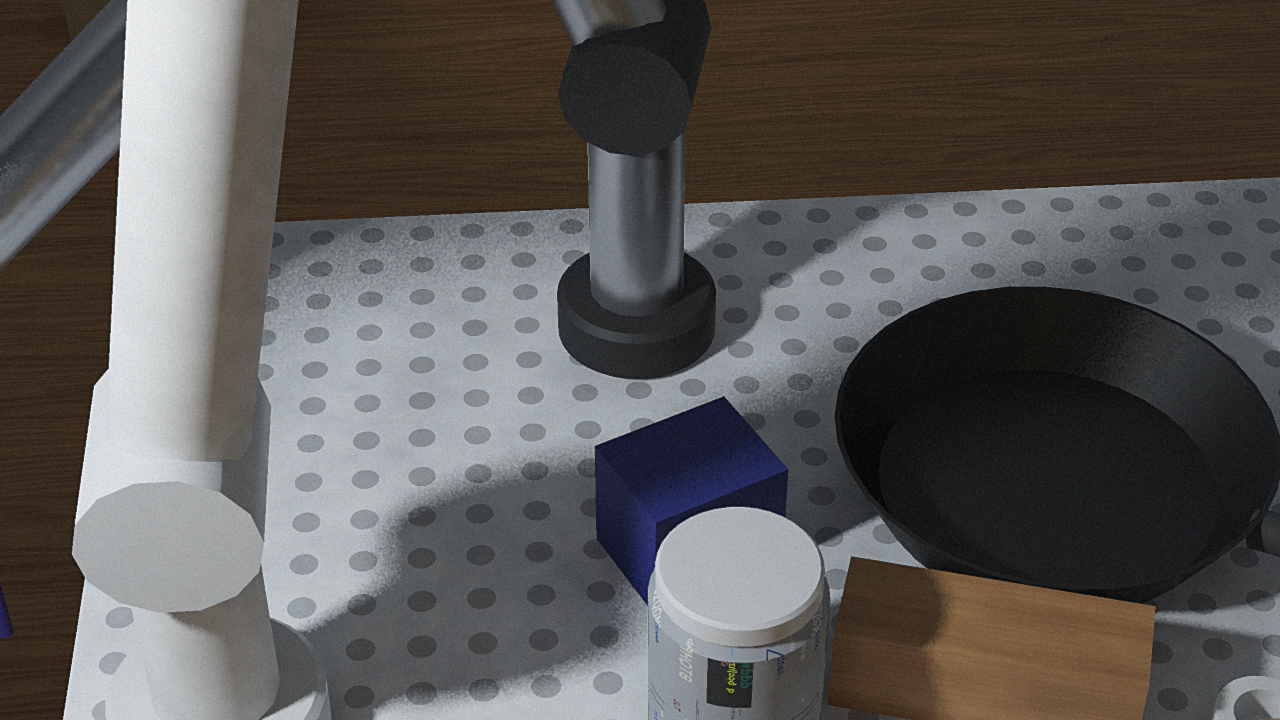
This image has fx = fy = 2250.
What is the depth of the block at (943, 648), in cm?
106.8
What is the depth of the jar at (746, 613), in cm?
105.0
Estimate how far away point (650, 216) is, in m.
1.259
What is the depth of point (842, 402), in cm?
123.5
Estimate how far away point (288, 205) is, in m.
2.702
